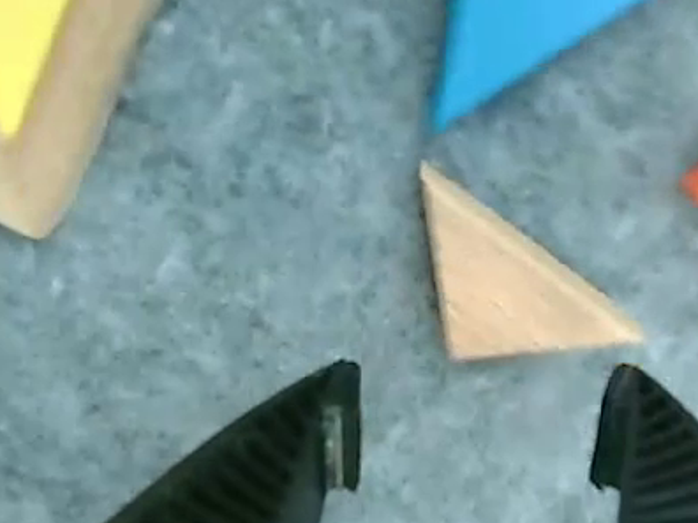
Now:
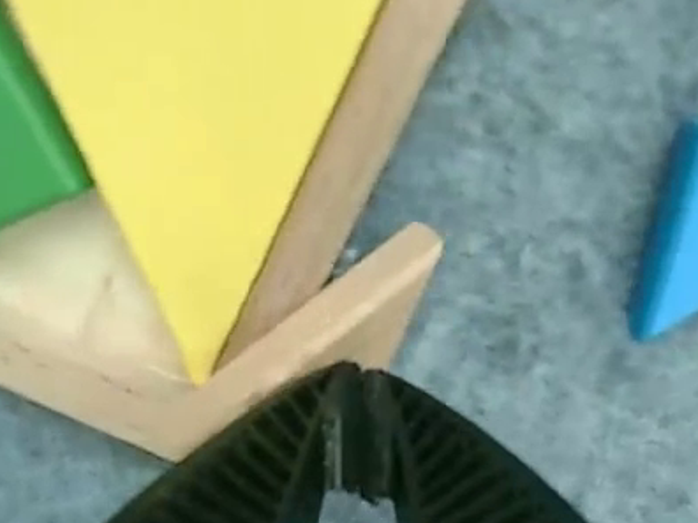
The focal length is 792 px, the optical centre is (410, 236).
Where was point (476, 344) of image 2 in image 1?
[276, 120]
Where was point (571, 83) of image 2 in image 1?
out of view
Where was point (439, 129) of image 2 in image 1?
out of view
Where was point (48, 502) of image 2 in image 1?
out of view
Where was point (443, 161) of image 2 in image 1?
out of view
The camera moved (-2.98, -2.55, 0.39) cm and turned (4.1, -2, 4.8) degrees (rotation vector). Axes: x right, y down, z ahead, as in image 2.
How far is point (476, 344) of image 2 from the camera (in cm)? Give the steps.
Same point in image 1: (276, 120)
Lens distortion: small
With the camera's turn undone = (276, 120) rotated by (-4.1, 2, -4.8) degrees = (298, 188)
Disparity in x = 298 - 476 = -178 px
Pixels from centre = 298 - 410 = -112 px
Depth = (focal length × move right - pixels from centre × move ahead) / disparity = (792 × (-2.98) - (-112) × 0.39) / (-178) = (-2360.16 - (-43.68)) / (-178) = -2316.48 / (-178) = 13.0 cm
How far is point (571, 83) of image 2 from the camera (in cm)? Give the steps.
Same point in image 1: out of view, so can't triangulate
Depth ≈ 11.7 cm
